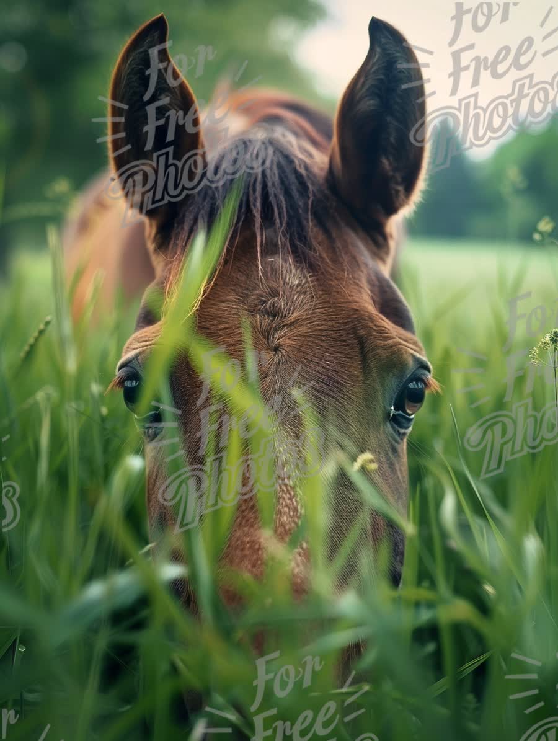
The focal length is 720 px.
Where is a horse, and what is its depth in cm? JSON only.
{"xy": [271, 273], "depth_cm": 49.5}
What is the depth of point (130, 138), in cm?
57.0
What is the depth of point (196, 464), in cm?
44.6
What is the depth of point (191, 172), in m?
0.557
